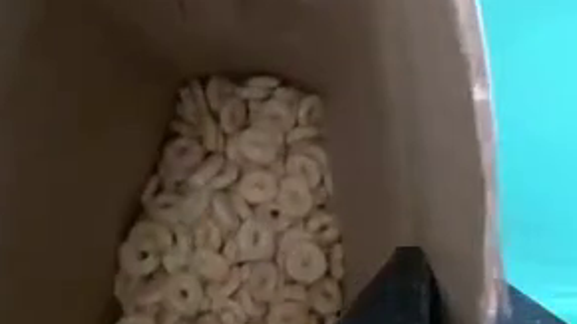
In the real scene, point (544, 261) and point (450, 293) are separated by 29 cm, point to point.
From the viewpoint of this photo, point (428, 321) is 8 cm away.
The estimated depth of point (474, 287) from the camera is 8 cm.
distance from point (474, 287) to point (404, 301) is roughly 1 cm
The distance from the camera to point (450, 293) is 8 cm.
Comparing how far point (410, 261) and point (544, 261) are from the camera, the farther is point (544, 261).
In this image, the depth of point (404, 301) is roughly 8 cm.
